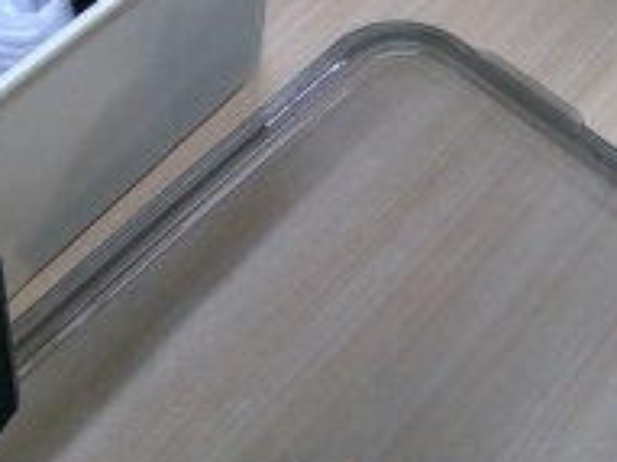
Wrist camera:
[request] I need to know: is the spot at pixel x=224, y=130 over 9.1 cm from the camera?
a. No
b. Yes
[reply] b. Yes
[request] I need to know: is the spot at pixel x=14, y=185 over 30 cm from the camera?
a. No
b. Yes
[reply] a. No
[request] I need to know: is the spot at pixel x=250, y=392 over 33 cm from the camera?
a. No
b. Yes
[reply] a. No
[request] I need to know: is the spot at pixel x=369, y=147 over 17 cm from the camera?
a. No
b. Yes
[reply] b. Yes
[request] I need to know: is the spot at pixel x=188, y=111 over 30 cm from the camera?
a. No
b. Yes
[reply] a. No
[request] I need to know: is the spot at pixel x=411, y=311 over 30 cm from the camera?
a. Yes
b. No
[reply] b. No
